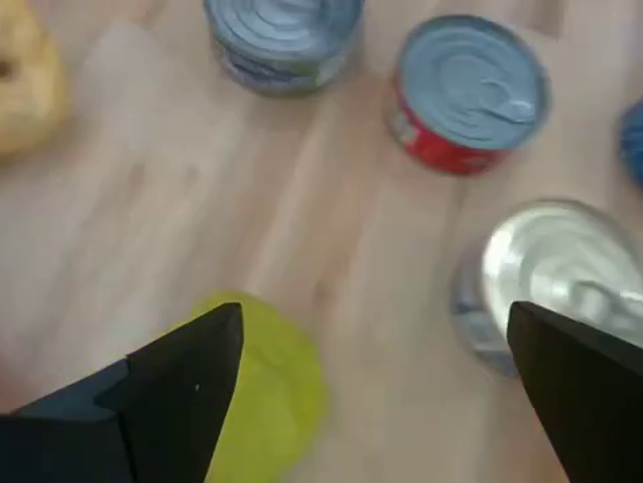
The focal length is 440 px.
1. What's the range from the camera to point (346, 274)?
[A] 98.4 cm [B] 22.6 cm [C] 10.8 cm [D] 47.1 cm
B
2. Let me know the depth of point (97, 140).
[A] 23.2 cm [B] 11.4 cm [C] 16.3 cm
A
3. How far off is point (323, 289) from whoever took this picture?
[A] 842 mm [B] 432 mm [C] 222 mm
C
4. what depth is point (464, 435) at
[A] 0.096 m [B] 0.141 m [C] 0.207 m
C
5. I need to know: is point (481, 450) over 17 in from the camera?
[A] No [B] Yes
A
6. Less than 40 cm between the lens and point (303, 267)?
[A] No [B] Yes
B
